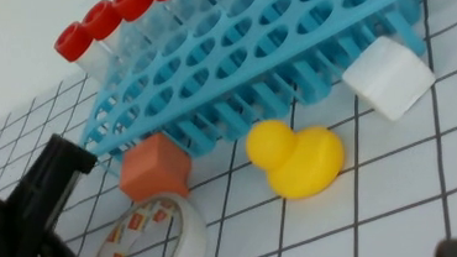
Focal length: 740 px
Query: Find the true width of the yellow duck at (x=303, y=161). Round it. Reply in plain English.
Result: Somewhere near 5 centimeters.
